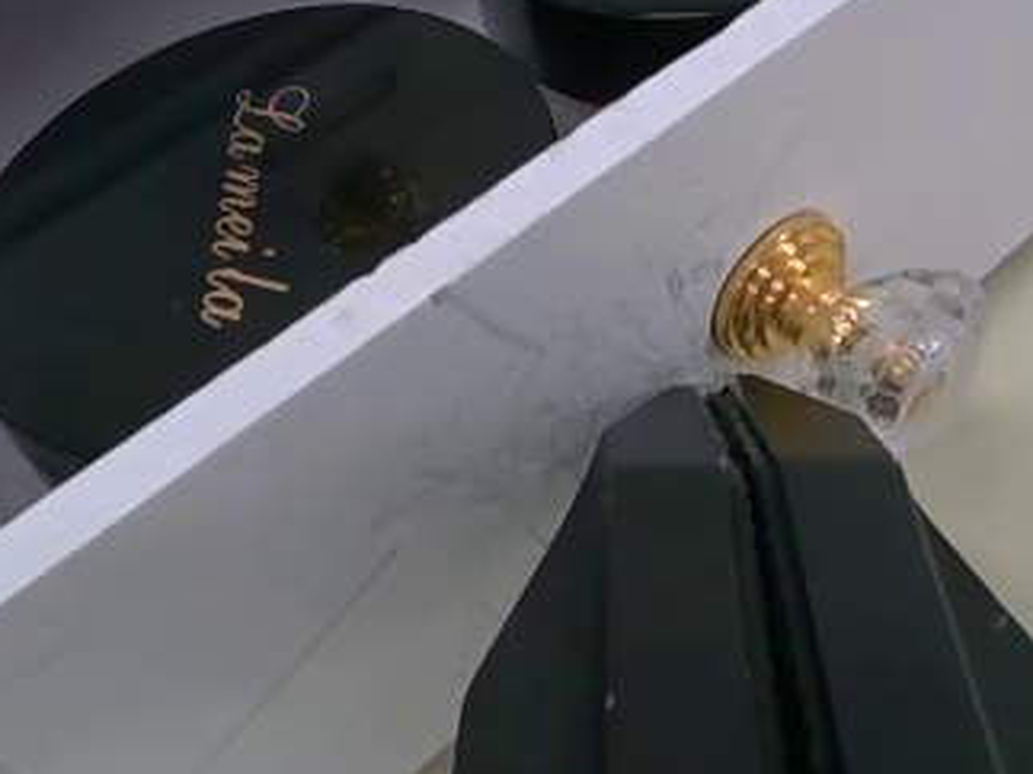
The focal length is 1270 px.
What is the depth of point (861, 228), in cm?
10.2
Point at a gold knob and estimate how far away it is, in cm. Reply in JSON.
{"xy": [881, 343], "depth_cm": 9.5}
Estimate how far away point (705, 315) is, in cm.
9.3
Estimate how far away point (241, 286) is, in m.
0.096
